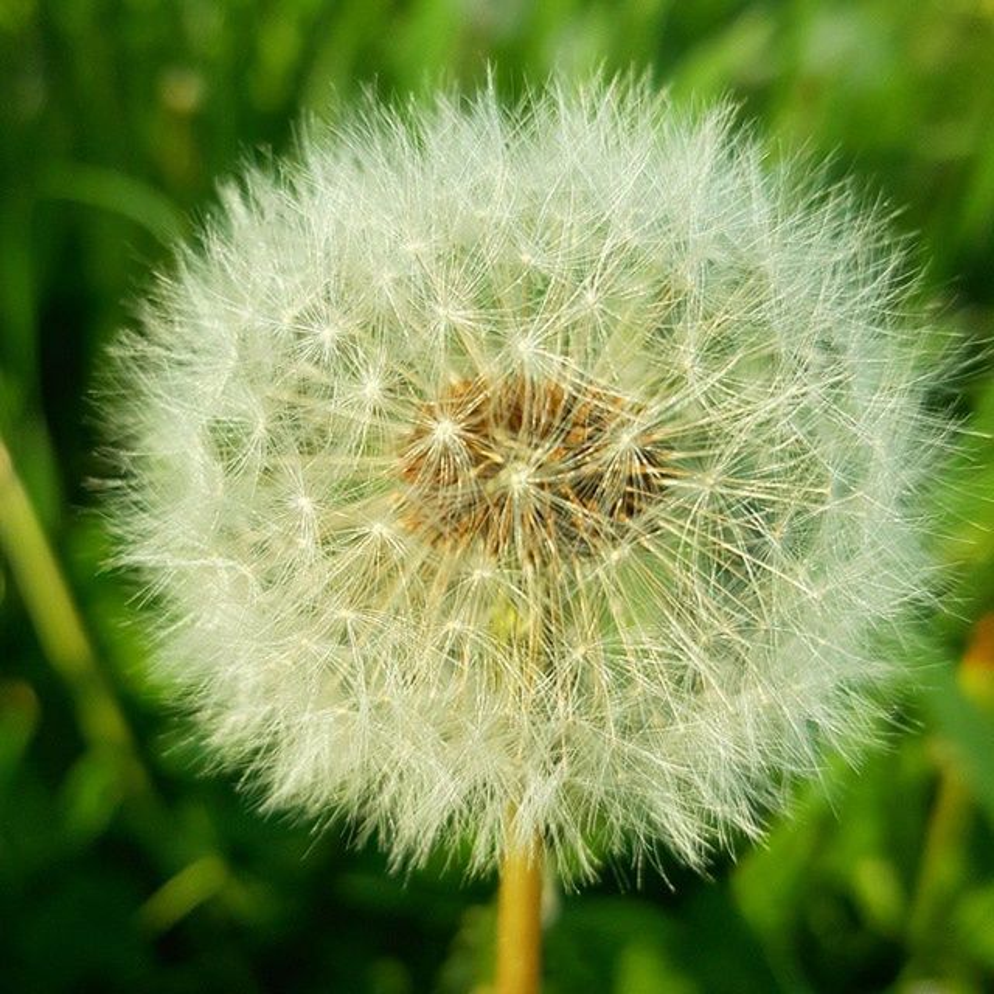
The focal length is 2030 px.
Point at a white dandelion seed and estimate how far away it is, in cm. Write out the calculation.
Location: (530, 476)
Edge pixels: (120, 513), (934, 438)
Size in pixels = sqrt((934 - 120)^2 + (513 - 438)^2) = 817 px
Physical size ≈ 4.4 cm
Distance from the camera = focal length * physical size / size in pixels = 2030 * 4.4 / 817 = 10.9 cm
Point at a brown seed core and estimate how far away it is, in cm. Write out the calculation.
Location: (527, 468)
Edge pixels: (403, 474), (663, 462)
Size in pixels = sqrt((663 - 403)^2 + (474 - 462)^2) = 260 px
Physical size ≈ 1.4 cm
Distance from the camera = focal length * physical size / size in pixels = 2030 * 1.4 / 260 = 10.9 cm
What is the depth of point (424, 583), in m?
0.108
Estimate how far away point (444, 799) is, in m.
0.105
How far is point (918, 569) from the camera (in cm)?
11.0
